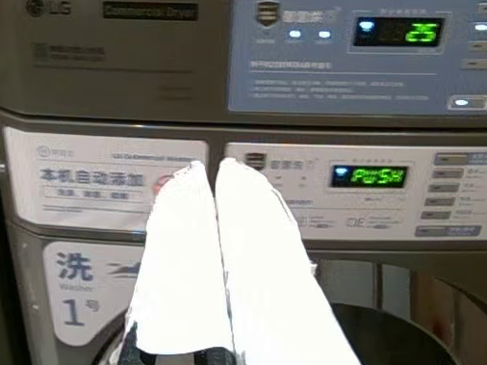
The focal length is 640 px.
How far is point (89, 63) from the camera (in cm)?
53.6
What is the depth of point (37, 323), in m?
0.74
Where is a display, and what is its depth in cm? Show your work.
Pixel: (378, 30)
Endpoints: (355, 32), (441, 32)
Span in pixels = 441 - 355 = 86 px
Physical span ≈ 6.8 cm
Depth = focal length * physical span / span in pixels = 640 * 6.8 / 86 = 50.6 cm
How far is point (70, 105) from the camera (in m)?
0.56
